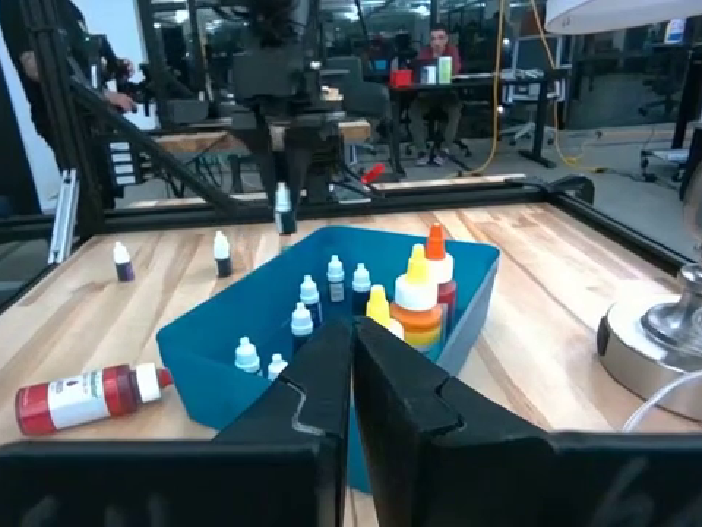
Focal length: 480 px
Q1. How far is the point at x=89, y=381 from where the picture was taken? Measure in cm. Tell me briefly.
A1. In this image, the depth of the point at x=89, y=381 is roughly 33.0 centimetres.

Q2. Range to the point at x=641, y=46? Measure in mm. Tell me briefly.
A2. The point at x=641, y=46 appears at a camera distance of 4223 millimetres.

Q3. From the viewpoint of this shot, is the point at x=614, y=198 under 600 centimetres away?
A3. yes

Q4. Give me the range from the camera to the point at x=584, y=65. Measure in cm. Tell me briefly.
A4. The point at x=584, y=65 lies at roughly 435.6 centimetres from the camera.

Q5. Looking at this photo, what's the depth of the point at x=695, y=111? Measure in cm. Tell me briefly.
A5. Seen from the camera, the point at x=695, y=111 lies at a depth of 367.6 centimetres.

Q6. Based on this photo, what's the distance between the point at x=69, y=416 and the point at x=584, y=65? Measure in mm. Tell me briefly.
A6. The real-world distance between the point at x=69, y=416 and the point at x=584, y=65 is approximately 4976 millimetres.

